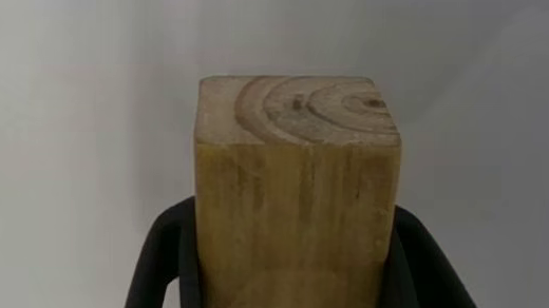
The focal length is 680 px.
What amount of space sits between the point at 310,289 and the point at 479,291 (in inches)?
2.38

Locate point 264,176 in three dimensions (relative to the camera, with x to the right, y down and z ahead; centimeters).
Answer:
(-0.1, 0.3, 9.3)

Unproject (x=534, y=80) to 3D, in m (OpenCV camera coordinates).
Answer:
(0.047, -0.013, 0.130)

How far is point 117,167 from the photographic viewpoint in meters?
0.141

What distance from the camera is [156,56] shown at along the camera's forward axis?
132 mm

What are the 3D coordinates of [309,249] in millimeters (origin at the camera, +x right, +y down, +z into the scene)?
(5, 14, 98)

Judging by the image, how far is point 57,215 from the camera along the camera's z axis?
0.476 feet

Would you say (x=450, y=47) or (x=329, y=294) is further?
(x=450, y=47)

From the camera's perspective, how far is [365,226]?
97mm

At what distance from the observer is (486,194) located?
13.8cm

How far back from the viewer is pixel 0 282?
0.152 metres

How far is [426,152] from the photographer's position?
0.136 metres

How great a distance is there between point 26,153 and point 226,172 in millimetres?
65

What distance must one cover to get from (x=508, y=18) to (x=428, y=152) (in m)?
0.028

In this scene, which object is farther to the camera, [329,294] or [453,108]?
[453,108]

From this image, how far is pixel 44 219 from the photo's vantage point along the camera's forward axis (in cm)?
14.6

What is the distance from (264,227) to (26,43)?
6.7 cm

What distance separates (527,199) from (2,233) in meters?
0.111

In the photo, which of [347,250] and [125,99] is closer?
[347,250]

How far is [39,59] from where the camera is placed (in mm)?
134

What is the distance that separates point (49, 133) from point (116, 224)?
2.4 cm
